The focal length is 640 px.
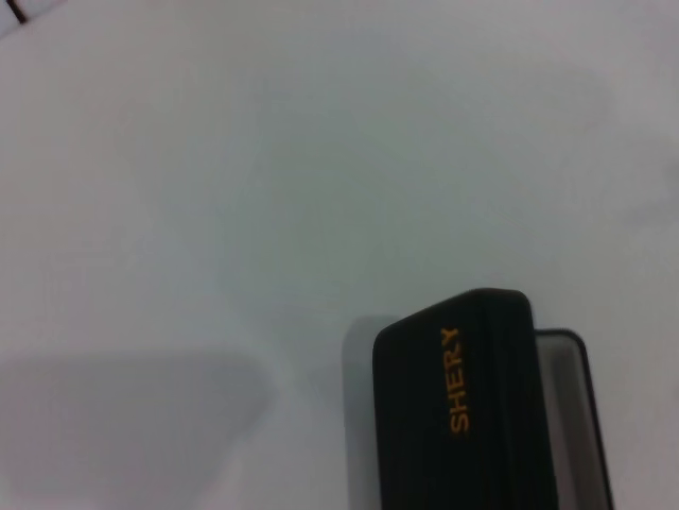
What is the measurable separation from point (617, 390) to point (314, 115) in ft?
0.556

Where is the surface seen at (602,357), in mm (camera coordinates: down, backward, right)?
(39, -252, 104)

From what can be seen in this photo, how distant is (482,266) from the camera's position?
264mm

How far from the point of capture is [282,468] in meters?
0.235

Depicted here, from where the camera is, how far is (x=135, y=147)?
280mm

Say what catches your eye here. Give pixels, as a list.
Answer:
- lid (467,415)

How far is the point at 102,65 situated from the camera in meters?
0.296

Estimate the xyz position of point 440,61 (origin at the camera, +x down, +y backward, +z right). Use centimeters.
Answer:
(-9.2, -30.3, 5.0)

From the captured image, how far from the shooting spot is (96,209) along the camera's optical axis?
0.884ft

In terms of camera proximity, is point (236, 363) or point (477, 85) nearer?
point (236, 363)

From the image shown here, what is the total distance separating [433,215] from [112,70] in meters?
0.158

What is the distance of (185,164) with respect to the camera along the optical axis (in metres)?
0.278

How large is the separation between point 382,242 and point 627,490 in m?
0.129

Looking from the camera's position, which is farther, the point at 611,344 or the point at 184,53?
the point at 184,53

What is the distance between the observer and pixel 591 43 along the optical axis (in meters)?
0.305

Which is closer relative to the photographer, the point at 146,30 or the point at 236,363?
the point at 236,363

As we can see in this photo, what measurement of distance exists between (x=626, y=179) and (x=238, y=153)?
0.550ft

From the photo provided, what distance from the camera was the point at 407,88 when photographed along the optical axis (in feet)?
0.974
